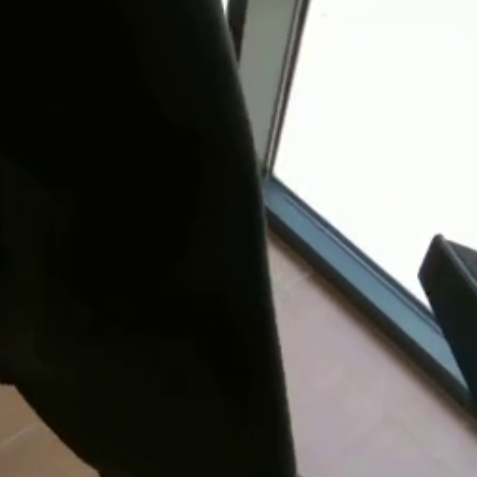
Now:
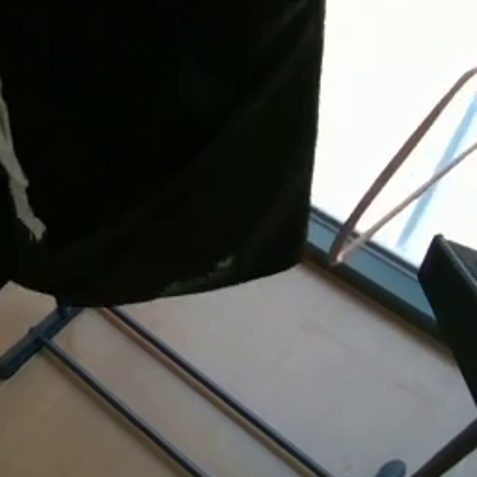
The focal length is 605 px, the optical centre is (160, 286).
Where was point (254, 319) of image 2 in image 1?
[337, 401]
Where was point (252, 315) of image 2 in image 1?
[336, 397]
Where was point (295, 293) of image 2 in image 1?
[385, 386]
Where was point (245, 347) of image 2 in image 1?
[322, 427]
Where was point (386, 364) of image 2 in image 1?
out of view
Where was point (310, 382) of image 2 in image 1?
out of view
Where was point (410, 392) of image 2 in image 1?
out of view
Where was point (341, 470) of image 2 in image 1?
out of view
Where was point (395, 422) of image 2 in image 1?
out of view
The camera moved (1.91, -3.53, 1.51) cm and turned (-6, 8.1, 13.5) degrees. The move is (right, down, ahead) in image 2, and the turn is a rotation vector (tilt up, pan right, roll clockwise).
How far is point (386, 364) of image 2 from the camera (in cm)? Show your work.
In image 1: out of view, so can't triangulate
Depth ≈ 126.6 cm
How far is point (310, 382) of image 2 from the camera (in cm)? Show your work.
In image 1: out of view, so can't triangulate
Depth ≈ 125.2 cm
